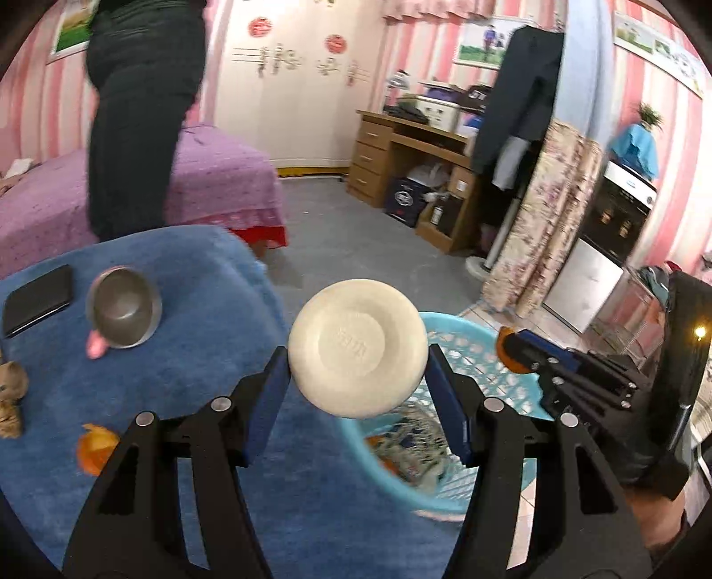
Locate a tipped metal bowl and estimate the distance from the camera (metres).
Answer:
(125,313), 0.223 metres

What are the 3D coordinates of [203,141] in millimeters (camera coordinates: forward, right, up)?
(1098, -771, 716)

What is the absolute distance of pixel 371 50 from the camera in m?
2.04

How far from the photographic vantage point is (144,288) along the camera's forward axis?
214 mm

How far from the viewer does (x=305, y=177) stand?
2.48 m

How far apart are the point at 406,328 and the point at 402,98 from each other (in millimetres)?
2470

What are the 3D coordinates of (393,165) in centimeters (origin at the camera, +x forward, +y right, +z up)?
(193.4, 28.3, 89.3)

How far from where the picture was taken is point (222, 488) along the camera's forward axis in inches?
1.63

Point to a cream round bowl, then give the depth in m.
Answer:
(358, 348), 0.103 m

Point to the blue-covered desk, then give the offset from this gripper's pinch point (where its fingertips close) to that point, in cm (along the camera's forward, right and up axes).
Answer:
(187, 356), offset (8.3, -15.5, -3.2)

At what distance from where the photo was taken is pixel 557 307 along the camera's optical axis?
1.35 metres

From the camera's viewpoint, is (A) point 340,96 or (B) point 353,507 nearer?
(B) point 353,507

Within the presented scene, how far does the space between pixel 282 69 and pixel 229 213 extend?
175.0 centimetres

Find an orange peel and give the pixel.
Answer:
(96, 448)

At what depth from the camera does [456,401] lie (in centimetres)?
7.5

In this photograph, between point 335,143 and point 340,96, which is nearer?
point 340,96

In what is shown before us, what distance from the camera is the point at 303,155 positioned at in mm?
2384

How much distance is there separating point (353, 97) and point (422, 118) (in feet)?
3.19

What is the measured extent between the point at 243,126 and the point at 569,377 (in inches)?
96.51

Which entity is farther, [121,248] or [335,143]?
[335,143]

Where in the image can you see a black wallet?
(38, 301)

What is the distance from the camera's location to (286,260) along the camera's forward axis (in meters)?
1.29
